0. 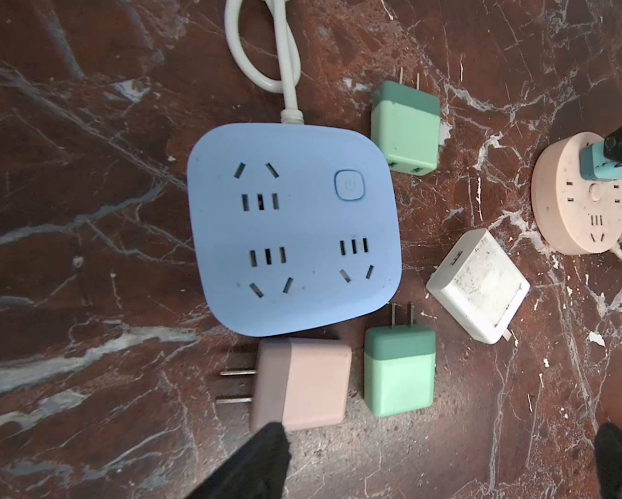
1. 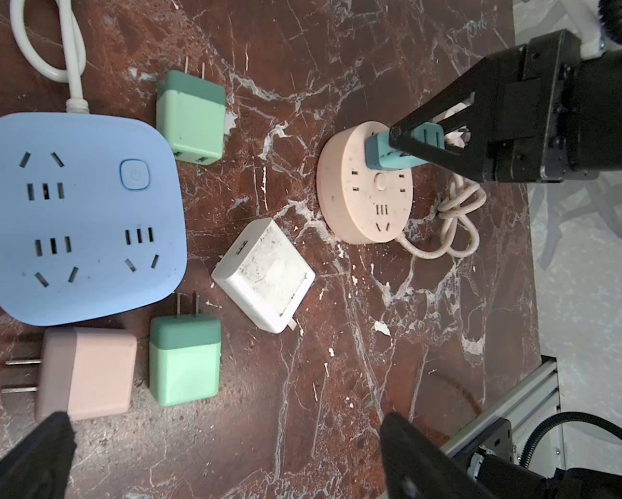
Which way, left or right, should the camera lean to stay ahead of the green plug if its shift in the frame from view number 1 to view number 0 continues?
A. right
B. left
A.
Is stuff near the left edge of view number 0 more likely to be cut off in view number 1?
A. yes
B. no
A.
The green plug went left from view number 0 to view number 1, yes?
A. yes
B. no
A.
